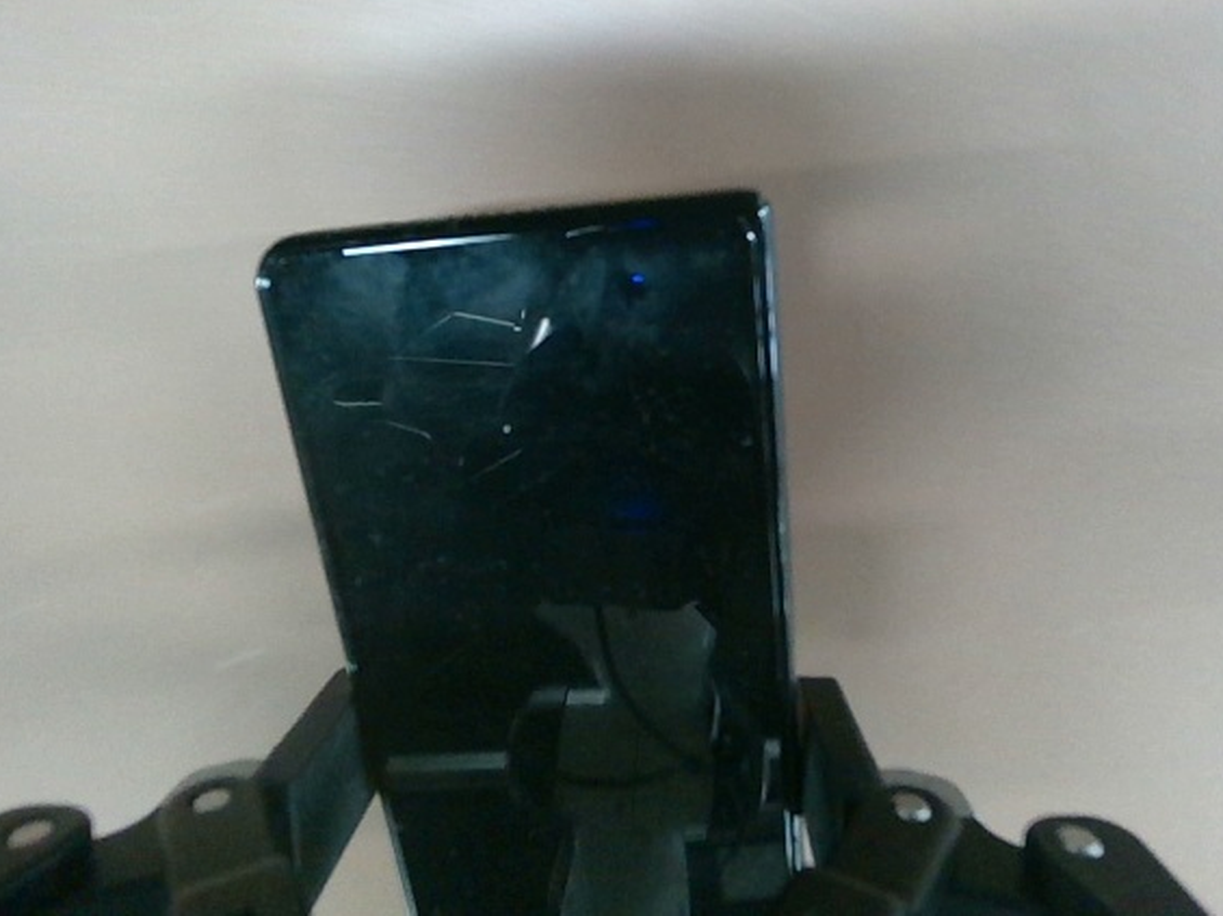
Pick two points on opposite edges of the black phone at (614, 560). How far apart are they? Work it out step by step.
True size ~ 6.9 cm
Edge pixels: (328, 576), (784, 551)
Size in the image = sqrt((784 - 328)**2 + (576 - 551)**2) = 457 px
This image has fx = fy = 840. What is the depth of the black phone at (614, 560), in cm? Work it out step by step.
Distance from the camera = focal length * true size / size in the image = 840 * 6.9 / 457 = 12.7 cm
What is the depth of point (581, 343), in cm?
11.3
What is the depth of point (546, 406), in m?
0.116
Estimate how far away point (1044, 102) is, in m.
0.154
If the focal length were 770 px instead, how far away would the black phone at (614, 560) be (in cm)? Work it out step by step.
Distance from the camera = focal length * true size / size in the image = 770 * 6.9 / 457 = 11.6 cm
